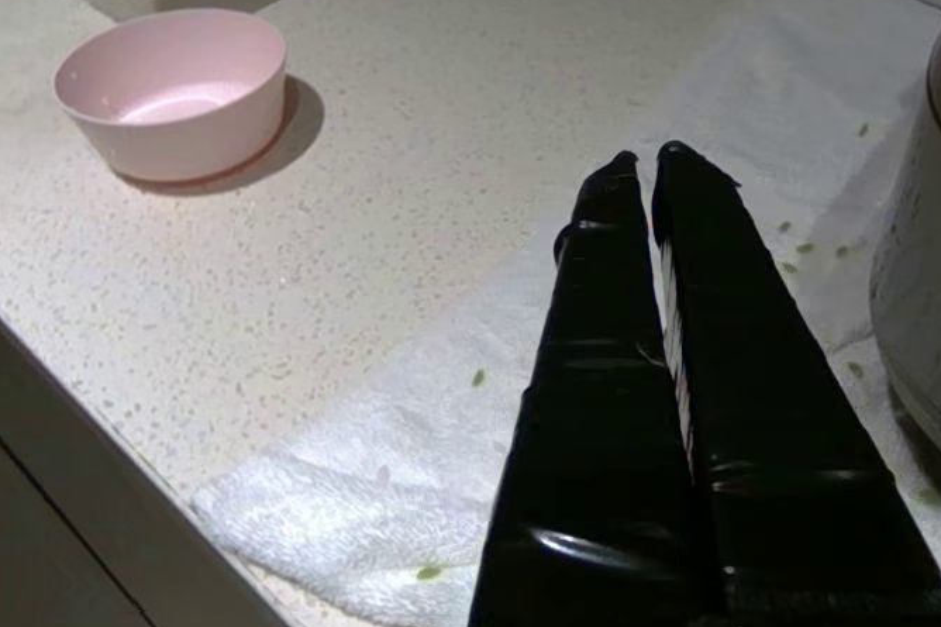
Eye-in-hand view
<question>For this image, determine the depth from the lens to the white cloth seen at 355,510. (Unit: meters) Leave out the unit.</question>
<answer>0.338</answer>
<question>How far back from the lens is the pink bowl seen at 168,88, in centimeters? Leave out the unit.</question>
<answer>54.0</answer>
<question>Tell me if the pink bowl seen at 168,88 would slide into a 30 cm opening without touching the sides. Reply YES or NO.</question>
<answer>YES</answer>
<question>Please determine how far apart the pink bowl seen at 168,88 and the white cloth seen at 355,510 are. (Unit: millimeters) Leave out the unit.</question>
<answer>320</answer>
